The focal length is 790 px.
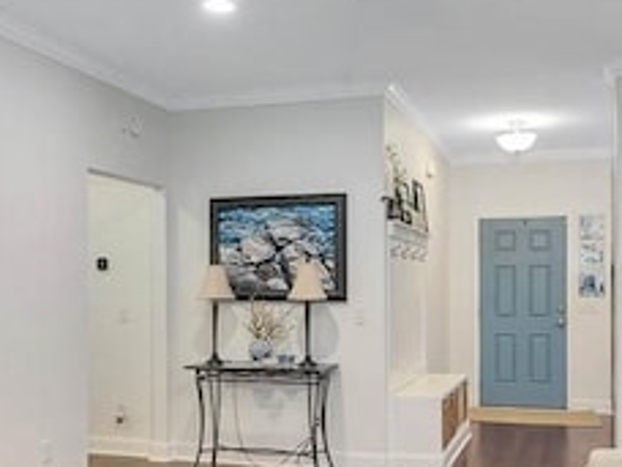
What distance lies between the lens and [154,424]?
583cm

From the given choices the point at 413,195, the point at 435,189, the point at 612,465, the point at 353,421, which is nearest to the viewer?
the point at 612,465

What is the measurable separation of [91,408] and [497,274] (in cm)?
428

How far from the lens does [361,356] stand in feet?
17.7

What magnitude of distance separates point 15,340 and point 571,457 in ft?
13.1

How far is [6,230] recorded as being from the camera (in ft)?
13.9

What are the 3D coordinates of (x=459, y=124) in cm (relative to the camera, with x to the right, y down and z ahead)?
(127, -89, 678)

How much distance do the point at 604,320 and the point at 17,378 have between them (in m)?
5.75

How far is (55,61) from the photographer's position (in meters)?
4.69

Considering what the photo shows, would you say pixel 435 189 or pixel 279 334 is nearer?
pixel 279 334

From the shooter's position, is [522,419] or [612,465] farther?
[522,419]

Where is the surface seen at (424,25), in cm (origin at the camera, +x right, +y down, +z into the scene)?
(61, -107, 432)

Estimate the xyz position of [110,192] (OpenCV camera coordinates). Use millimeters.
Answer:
(-1547, -282, 6271)

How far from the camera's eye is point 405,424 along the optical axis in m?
5.33

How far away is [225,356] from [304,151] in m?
1.56

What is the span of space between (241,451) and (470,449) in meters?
1.88

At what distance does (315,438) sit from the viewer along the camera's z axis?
5313mm

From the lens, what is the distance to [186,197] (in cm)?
585

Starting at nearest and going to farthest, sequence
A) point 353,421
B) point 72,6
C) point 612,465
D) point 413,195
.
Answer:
point 612,465 < point 72,6 < point 353,421 < point 413,195

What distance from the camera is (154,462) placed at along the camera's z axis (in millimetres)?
5708

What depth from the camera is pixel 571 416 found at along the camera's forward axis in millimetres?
7566

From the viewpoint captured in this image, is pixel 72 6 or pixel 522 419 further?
pixel 522 419

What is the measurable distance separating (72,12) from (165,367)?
2.65m
